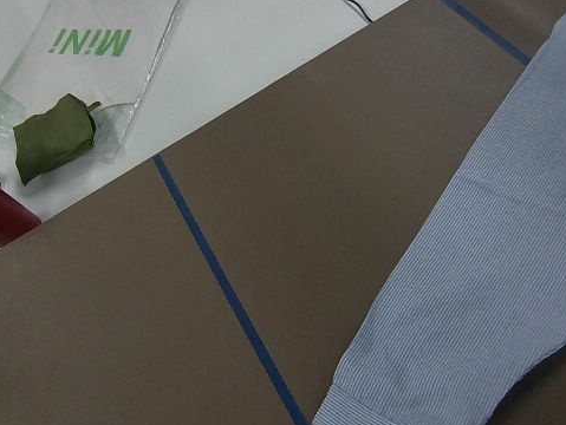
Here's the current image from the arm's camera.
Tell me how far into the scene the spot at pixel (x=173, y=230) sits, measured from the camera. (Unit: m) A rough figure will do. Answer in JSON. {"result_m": 0.59}
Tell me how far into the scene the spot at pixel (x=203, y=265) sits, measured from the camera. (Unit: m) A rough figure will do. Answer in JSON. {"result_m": 0.57}
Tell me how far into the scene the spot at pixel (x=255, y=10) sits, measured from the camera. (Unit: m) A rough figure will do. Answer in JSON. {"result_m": 0.88}
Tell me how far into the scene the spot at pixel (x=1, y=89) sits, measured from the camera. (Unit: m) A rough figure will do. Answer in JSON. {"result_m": 0.93}
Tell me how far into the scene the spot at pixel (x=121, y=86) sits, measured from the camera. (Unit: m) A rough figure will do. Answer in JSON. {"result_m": 0.87}
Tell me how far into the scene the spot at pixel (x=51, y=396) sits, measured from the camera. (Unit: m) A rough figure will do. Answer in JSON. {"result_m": 0.54}
